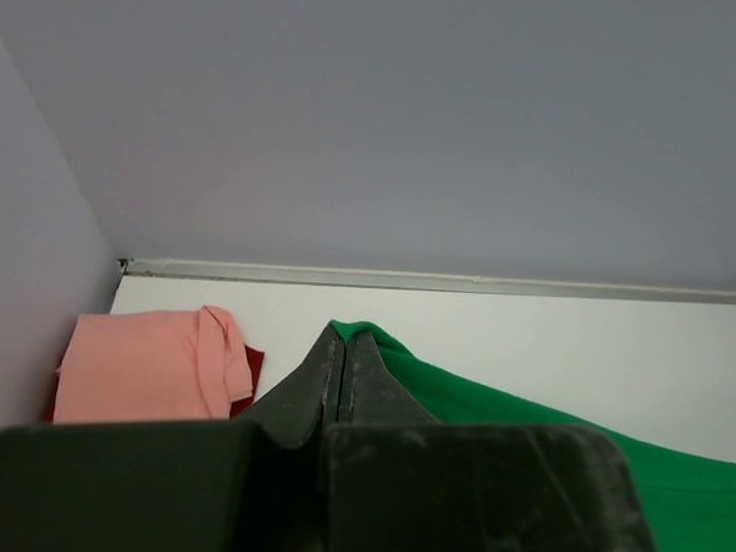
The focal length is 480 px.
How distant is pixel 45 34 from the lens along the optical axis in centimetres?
50.1

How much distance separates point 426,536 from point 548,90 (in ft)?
2.01

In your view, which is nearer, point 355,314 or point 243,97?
point 243,97

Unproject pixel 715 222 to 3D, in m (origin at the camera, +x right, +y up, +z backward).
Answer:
(0.546, 0.083, -0.741)

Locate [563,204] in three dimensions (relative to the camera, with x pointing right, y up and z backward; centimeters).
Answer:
(29.0, 10.6, -70.7)

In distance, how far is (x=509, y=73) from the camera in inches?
21.23

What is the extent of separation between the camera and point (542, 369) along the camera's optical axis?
0.74 m

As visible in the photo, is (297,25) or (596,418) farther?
(596,418)

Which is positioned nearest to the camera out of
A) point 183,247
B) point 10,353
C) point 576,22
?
point 576,22

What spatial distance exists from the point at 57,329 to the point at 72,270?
85 millimetres

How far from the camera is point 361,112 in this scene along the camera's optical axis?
1.908 ft

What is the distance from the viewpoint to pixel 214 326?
67.6 cm

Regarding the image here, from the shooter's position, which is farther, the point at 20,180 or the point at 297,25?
the point at 20,180

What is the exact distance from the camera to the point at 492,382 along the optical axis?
2.357ft

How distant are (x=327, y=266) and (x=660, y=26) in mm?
555

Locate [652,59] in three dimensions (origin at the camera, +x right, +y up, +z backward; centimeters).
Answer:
(31.5, 24.0, -52.5)

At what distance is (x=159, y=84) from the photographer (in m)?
0.55

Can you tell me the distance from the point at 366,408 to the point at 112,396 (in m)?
0.61

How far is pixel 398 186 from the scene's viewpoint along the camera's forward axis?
0.68 metres

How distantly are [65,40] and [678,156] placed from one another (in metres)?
0.76

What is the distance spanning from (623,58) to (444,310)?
0.43 metres

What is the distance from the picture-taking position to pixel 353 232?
29.72 inches

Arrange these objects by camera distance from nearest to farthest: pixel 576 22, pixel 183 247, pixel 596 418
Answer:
pixel 576 22
pixel 596 418
pixel 183 247
